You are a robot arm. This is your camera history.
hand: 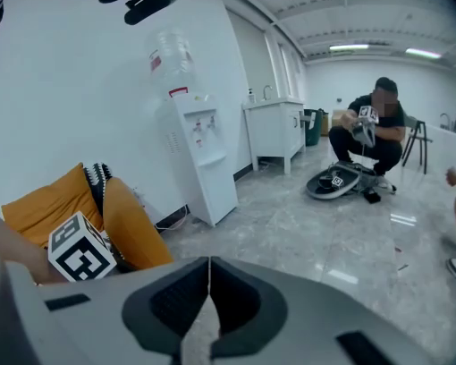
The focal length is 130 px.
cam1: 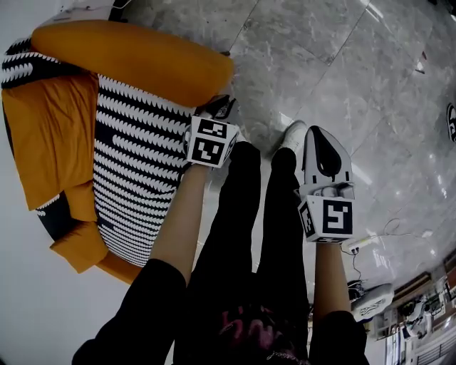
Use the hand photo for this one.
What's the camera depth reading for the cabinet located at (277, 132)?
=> 53.5 inches
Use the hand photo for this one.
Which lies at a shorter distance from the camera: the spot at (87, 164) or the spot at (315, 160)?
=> the spot at (87, 164)
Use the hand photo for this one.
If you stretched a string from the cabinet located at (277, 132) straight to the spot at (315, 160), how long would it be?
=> 31.2 inches
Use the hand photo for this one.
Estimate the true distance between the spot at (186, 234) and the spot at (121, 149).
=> 27.9 inches
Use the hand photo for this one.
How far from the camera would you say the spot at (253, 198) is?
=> 45.4 inches
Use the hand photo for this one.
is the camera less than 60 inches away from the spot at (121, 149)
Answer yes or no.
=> yes
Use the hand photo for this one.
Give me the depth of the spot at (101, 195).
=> 19.9 inches
